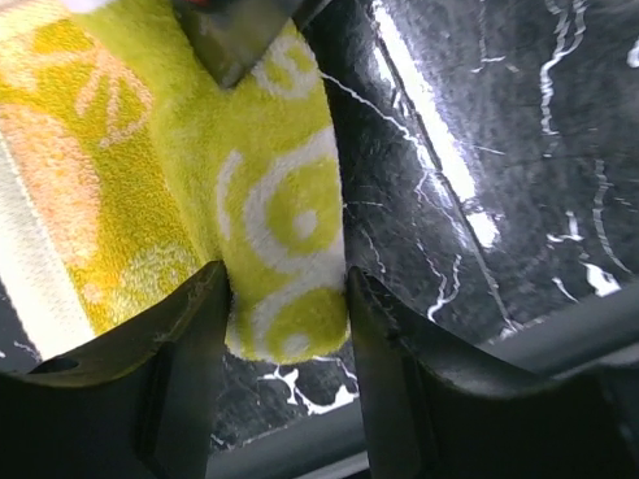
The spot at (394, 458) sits 95 mm from the camera.
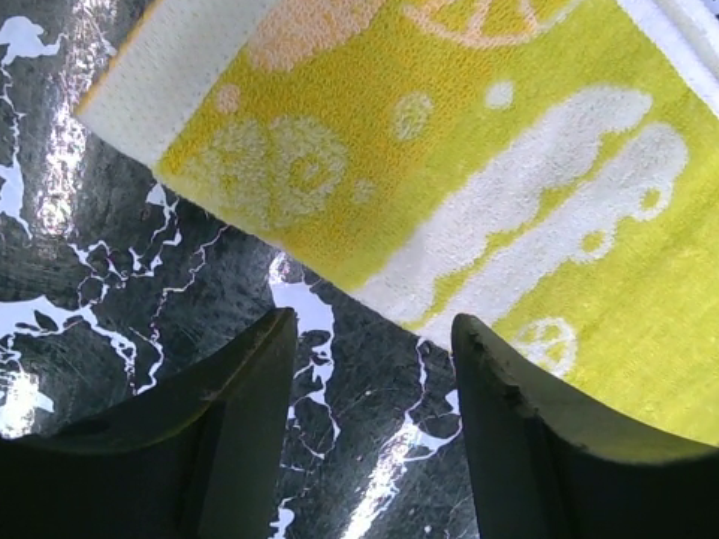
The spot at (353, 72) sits 146 mm from the camera.
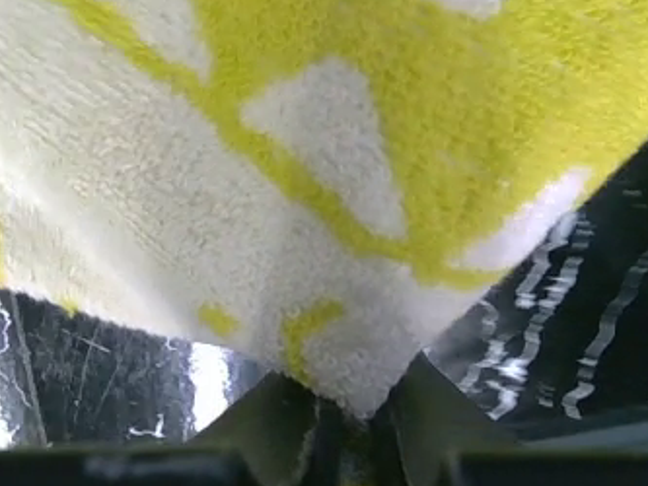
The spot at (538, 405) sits 265 mm from the camera.
